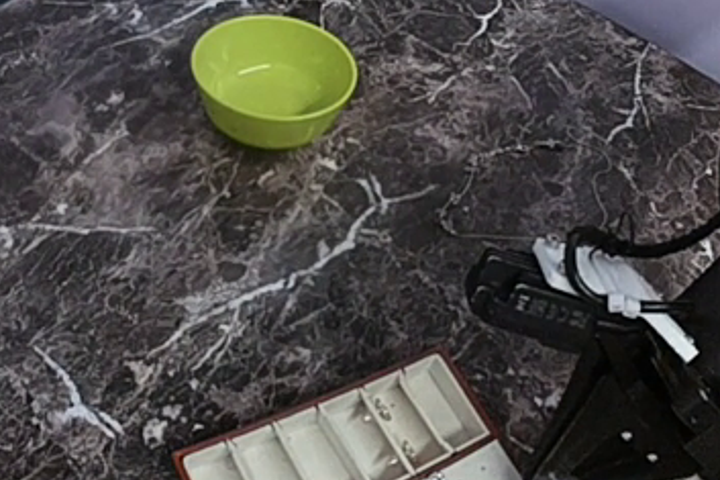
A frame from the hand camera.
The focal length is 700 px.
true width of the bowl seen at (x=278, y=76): 11.0 centimeters.
